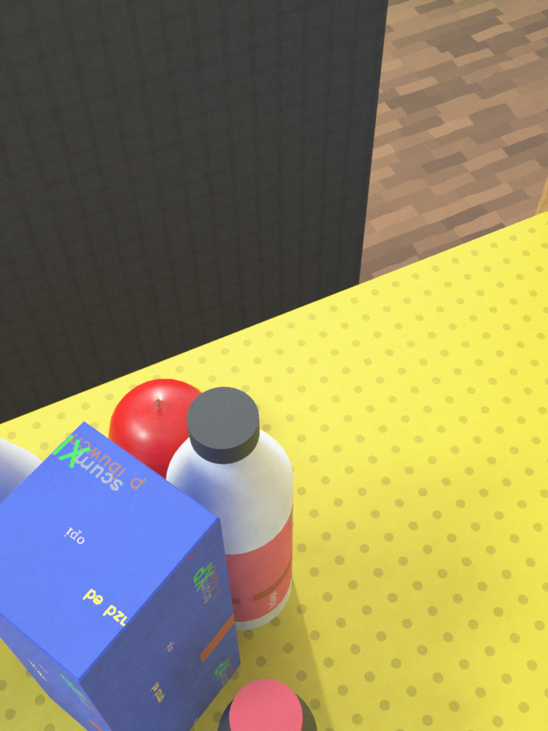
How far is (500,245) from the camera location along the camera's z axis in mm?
671

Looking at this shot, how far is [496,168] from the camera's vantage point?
194.5 centimetres

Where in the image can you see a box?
(115, 590)

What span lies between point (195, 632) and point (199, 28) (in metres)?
0.54

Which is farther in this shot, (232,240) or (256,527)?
(232,240)

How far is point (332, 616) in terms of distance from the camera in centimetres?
51.8

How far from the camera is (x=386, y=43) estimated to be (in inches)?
85.98

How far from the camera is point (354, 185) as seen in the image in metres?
1.02

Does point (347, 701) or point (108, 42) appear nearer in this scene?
point (347, 701)

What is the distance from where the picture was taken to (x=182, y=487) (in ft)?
1.33

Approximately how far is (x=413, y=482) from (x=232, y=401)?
21.7 cm

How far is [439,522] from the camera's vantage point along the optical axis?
1.801ft

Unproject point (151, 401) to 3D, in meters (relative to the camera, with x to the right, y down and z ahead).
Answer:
(-0.070, 0.021, 0.527)

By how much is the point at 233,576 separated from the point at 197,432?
0.10 metres

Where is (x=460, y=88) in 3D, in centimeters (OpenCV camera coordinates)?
(42.5, -63.1, 208.9)

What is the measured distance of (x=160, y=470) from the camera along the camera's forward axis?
522 millimetres

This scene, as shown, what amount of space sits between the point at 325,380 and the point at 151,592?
297 millimetres

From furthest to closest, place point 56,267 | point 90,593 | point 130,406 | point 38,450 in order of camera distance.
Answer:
point 56,267
point 38,450
point 130,406
point 90,593
